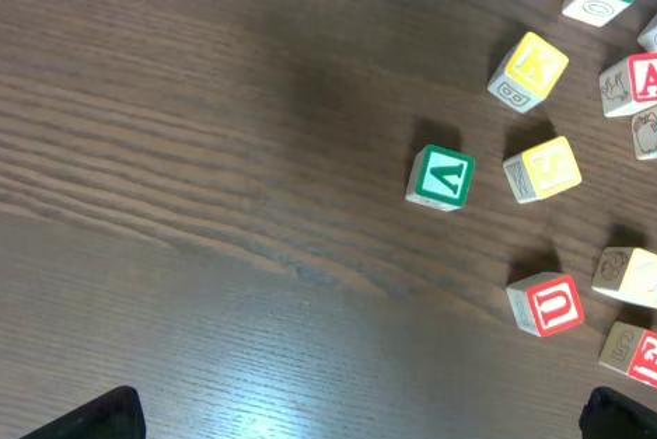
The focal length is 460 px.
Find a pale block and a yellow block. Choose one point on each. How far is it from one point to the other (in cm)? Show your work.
Pale block: at (633, 272), depth ≈ 27.2 cm
Yellow block: at (538, 63), depth ≈ 26.5 cm
Gap in the image plane ≈ 13.6 cm
Depth gap = 27.2 − 26.5 = 0.7 cm
Distance = √(gap in the image plane² + depth gap²) = √(13.6² + 0.7²) = 13.6 cm
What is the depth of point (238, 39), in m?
0.282
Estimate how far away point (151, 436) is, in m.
0.281
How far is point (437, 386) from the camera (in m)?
0.294
